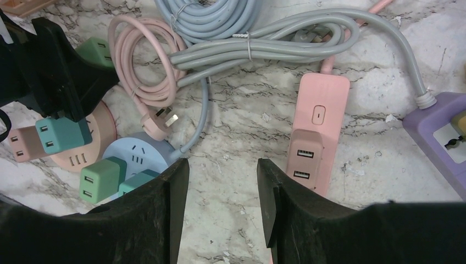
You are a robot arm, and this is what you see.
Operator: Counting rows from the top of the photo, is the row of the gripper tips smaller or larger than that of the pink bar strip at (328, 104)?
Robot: The row number is larger for the gripper tips.
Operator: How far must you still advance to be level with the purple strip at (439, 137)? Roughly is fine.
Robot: That'd be 0.04 meters.
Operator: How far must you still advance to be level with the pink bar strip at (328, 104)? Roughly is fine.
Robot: That'd be 0.08 meters.
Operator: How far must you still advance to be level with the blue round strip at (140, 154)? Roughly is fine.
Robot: That'd be 0.08 meters.
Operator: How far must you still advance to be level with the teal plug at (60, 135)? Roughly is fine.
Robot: That'd be 0.09 meters.
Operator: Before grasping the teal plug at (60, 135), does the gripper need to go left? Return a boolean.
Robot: true
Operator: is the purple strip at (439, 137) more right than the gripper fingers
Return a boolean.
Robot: true
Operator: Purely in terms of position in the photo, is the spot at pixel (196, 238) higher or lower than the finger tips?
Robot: In the photo, the spot at pixel (196, 238) appears lower than the finger tips.
